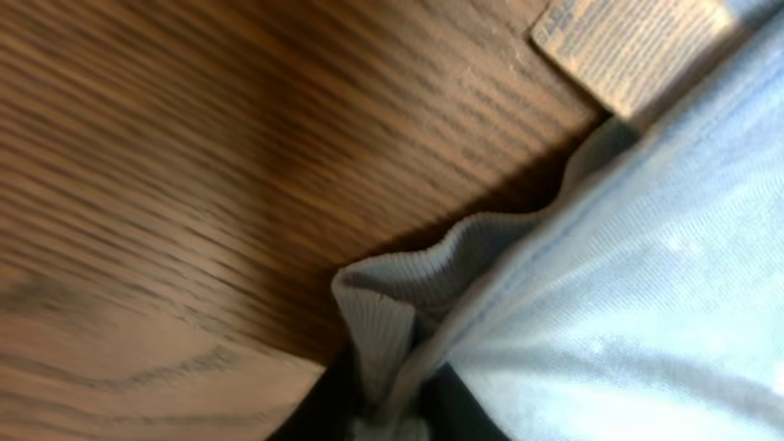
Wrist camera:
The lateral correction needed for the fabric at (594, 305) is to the right.
